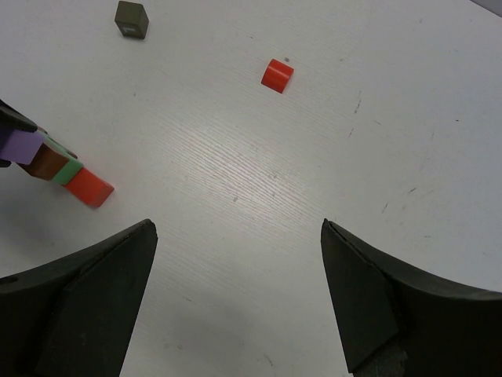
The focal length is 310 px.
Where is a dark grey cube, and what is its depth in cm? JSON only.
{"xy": [131, 19], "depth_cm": 37.1}
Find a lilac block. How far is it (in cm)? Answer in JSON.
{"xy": [20, 145], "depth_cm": 25.4}
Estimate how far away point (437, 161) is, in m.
0.40
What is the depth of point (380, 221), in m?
0.38
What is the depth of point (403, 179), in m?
0.39
